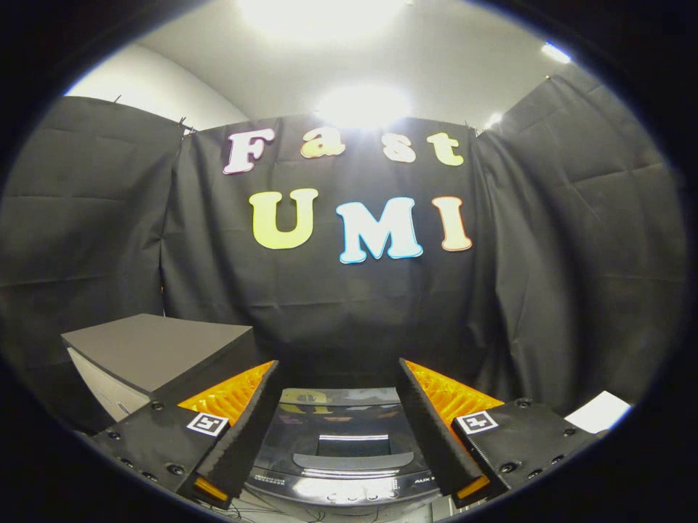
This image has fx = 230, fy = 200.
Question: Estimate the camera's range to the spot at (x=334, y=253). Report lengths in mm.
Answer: Around 1003 mm

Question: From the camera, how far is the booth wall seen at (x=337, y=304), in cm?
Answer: Around 96.8 cm

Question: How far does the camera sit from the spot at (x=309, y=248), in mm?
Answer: Around 1008 mm

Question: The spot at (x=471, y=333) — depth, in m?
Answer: Around 0.980 m

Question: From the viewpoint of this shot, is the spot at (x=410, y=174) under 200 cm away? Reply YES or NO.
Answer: YES

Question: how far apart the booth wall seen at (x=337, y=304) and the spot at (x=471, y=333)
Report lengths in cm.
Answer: Around 67.4 cm

